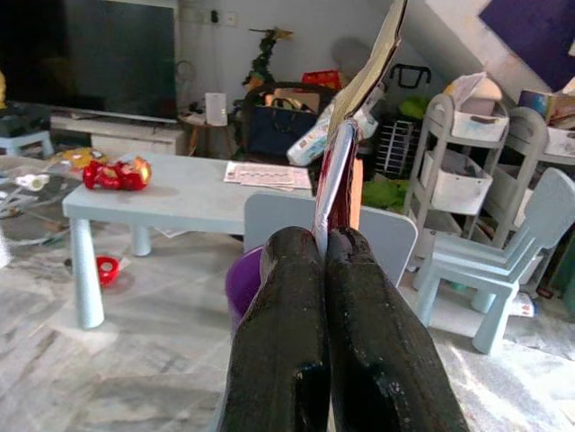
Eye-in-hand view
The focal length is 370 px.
**Question:** Looking at this photo, is the point at (482, 381) or the point at (423, 275) farther from where the picture was taken?
**Answer:** the point at (423, 275)

**Question:** In this picture, how far from the camera is the point at (484, 345)?
**Answer:** around 1.289 metres

**Question:** distance from camera to the point at (298, 275)?
**Answer:** around 0.072 metres

**Question:** The point at (341, 269) or the point at (488, 379): which one is farther away from the camera?
**Answer:** the point at (488, 379)

